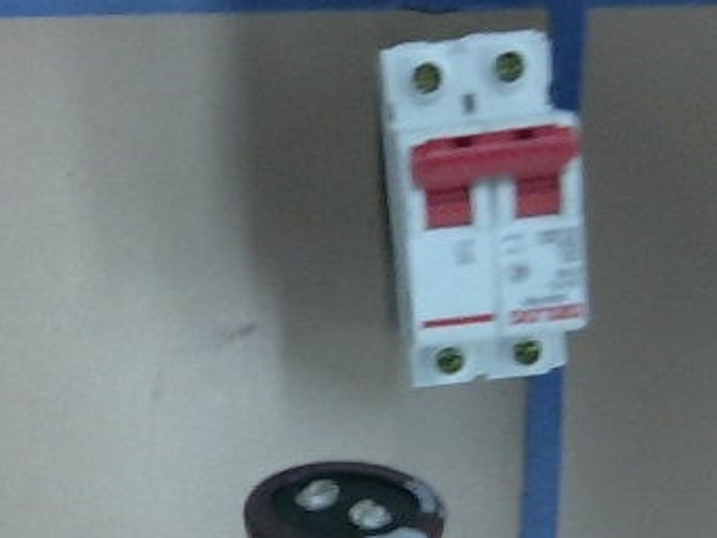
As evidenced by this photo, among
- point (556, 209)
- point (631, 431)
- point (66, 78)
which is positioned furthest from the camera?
point (631, 431)

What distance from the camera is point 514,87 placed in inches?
8.40

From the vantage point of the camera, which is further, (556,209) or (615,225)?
(615,225)

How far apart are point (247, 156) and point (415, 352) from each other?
2.84 inches

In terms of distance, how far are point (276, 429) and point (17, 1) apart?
0.134 meters

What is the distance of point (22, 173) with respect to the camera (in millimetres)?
254

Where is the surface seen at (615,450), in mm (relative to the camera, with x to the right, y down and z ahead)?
(71, 51, 277)

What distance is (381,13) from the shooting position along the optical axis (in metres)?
0.250

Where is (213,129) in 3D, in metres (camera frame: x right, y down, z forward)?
(-0.038, -0.037, 0.254)

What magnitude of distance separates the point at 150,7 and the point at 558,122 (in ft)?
0.365

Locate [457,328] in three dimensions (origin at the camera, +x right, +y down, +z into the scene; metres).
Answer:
(0.020, 0.012, 0.204)

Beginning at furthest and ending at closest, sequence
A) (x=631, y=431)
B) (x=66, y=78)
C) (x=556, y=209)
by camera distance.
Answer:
(x=631, y=431), (x=66, y=78), (x=556, y=209)

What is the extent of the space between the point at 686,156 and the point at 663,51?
0.028 metres

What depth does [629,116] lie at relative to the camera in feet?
0.846

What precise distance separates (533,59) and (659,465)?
0.419ft

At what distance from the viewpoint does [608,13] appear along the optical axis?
0.252 metres

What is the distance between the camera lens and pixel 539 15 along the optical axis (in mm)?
252

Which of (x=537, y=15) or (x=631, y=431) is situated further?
(x=631, y=431)

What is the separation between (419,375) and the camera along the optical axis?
0.741ft

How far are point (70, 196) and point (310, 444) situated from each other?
9.6cm

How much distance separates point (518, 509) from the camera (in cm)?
28.0

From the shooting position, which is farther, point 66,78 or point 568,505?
point 568,505

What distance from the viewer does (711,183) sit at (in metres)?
0.263
